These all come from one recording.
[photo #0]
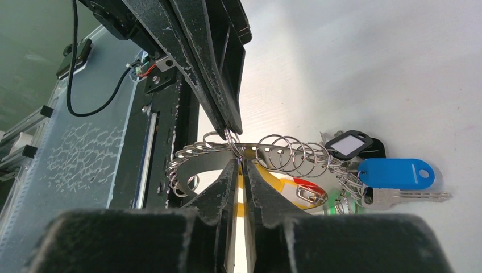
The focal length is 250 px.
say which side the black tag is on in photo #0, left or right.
right
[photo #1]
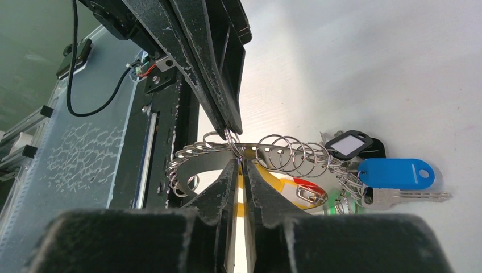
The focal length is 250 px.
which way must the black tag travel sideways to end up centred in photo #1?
left
